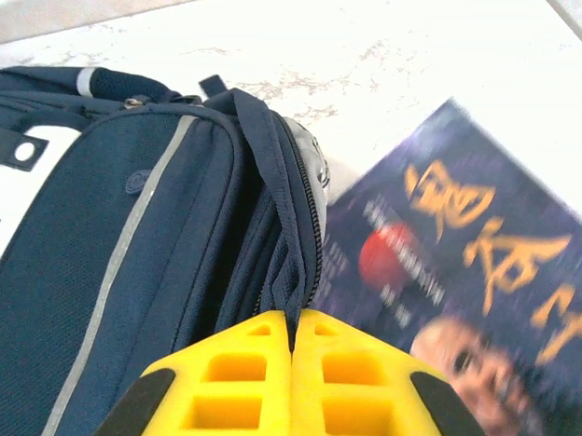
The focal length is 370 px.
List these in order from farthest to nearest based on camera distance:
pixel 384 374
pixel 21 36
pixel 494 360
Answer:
pixel 21 36 > pixel 494 360 > pixel 384 374

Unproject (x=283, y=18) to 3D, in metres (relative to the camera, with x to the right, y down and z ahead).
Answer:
(-0.010, -0.249, 0.451)

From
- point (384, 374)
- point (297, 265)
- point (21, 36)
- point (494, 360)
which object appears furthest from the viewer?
point (21, 36)

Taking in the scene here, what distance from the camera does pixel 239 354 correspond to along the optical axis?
0.071 meters

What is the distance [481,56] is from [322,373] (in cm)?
53.1

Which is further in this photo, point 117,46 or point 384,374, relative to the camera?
point 117,46

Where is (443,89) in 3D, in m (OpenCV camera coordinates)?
(0.186, -0.157, 0.444)

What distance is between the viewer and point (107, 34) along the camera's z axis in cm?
40.8

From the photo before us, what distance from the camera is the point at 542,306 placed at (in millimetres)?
174

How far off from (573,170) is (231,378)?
0.501 m

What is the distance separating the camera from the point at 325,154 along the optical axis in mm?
390

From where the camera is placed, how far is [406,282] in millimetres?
202

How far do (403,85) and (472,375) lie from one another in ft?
1.170

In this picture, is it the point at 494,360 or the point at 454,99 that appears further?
the point at 454,99

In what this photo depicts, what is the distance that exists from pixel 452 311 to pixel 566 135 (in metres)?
0.391

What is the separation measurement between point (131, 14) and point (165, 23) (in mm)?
41

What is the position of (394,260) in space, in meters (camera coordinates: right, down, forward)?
(0.059, 0.024, 0.207)

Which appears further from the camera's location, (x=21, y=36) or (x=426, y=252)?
(x=21, y=36)

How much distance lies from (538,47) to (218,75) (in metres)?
0.433

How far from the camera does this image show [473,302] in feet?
0.609

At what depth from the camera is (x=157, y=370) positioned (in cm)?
6.4

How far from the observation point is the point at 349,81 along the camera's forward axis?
1.408ft

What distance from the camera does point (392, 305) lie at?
201mm
